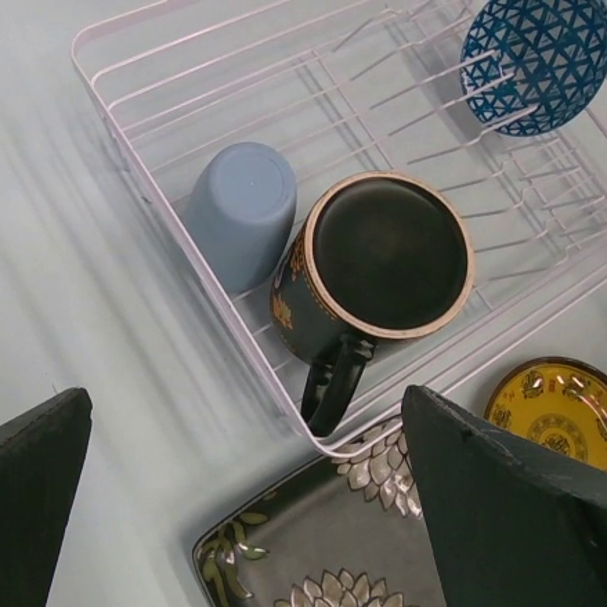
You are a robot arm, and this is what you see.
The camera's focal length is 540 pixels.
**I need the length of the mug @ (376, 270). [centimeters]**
Around 14.2 cm long.

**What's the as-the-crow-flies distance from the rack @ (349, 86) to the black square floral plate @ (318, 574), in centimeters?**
Around 41.2 cm.

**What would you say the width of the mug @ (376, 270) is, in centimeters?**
Around 8.2 cm across.

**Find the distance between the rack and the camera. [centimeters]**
It's about 48.9 cm away.

